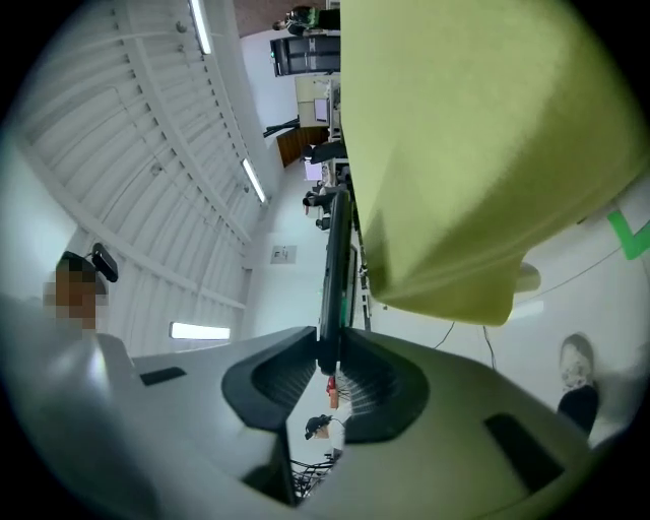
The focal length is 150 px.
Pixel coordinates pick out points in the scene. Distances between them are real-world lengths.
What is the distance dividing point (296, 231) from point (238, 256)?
152.7cm

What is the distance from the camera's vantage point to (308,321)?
2.897 meters

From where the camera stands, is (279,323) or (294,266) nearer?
(279,323)

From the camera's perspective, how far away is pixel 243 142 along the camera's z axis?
2796 mm

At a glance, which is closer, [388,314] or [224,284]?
[388,314]

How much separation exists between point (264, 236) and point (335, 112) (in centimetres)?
306.5

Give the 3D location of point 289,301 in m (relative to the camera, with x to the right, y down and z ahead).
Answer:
(-0.780, 0.956, 3.079)

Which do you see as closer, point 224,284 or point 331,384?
point 331,384

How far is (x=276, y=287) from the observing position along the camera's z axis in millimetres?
3210

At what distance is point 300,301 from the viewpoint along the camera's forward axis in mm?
3070

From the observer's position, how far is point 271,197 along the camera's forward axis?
14.717ft

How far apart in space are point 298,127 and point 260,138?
8.427 ft

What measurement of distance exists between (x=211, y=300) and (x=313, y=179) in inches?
126.13

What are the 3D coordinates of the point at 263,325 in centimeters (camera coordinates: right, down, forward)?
(-132.0, 145.4, 288.3)

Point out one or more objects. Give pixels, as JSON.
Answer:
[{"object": "calculator", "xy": [332, 267]}, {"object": "yellow table cover", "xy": [477, 152]}]

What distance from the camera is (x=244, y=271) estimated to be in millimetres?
3509

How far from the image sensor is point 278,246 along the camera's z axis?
11.760 feet

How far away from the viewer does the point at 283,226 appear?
3.887 meters
